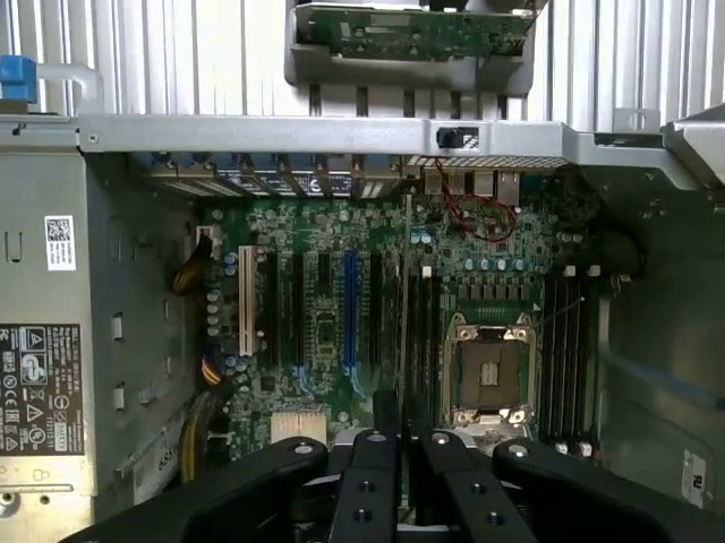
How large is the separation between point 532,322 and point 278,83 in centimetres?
29.0

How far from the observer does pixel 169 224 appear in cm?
30.3

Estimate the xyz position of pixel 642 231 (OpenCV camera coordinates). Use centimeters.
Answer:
(20.1, -3.3, 31.6)

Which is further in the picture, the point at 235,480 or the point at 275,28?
the point at 275,28

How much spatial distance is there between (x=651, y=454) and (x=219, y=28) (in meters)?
0.462

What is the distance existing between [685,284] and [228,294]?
0.322 metres

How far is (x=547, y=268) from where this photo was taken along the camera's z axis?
36.5cm

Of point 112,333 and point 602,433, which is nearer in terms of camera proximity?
point 112,333

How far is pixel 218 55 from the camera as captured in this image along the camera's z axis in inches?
14.30

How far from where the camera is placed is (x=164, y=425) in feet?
0.980

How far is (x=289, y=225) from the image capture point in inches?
14.07

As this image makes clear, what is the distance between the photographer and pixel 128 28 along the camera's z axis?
0.359 m

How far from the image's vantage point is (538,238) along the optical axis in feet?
1.195

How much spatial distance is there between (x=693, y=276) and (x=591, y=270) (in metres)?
0.083

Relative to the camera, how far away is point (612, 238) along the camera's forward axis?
0.349 meters

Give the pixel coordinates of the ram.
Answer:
(406, 295)

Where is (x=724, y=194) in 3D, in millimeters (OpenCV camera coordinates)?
(197, -45, 239)

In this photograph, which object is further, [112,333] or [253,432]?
[253,432]
